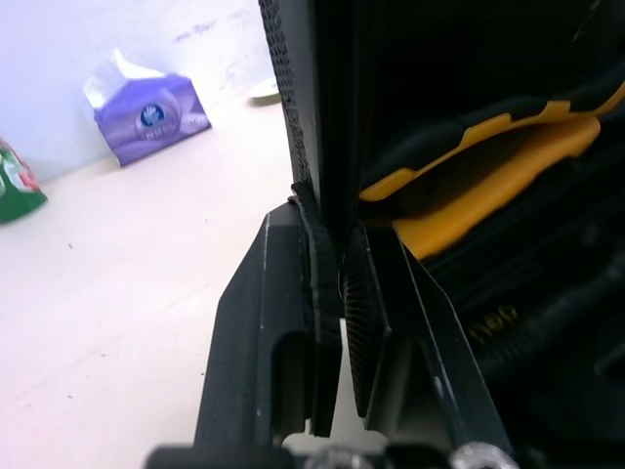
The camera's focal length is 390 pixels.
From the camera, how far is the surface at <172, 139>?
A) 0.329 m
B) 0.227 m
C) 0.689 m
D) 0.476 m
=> D
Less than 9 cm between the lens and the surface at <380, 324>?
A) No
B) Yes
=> B
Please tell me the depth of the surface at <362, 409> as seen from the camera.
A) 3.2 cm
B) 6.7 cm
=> B
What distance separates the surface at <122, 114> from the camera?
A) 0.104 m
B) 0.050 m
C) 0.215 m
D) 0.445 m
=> D
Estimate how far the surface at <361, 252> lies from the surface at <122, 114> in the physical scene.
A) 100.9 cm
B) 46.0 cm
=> B
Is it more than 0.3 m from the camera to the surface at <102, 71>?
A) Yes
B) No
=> A
